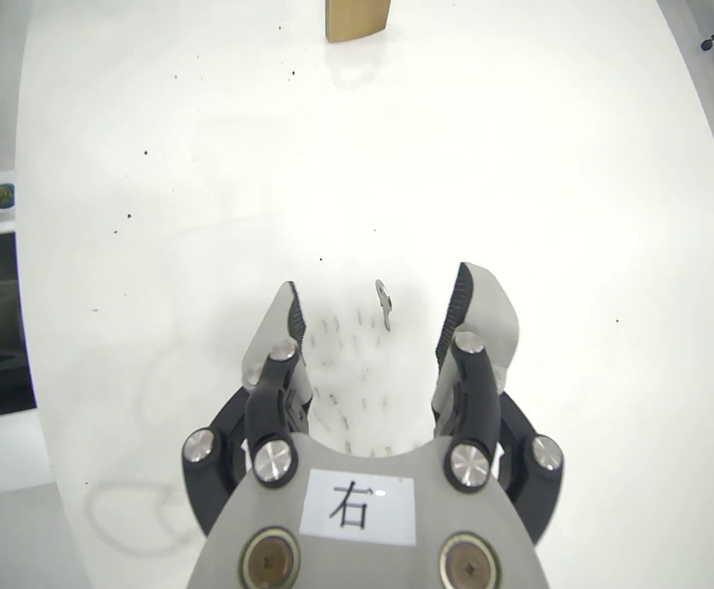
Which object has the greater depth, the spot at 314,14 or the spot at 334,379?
The spot at 314,14

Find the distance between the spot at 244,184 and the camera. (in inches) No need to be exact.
6 in

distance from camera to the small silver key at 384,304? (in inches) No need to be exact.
6 in

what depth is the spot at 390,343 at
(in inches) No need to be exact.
6 in

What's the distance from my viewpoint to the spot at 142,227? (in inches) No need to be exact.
6 in

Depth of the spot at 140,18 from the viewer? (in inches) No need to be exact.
7 in

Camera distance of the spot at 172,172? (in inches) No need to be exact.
6 in

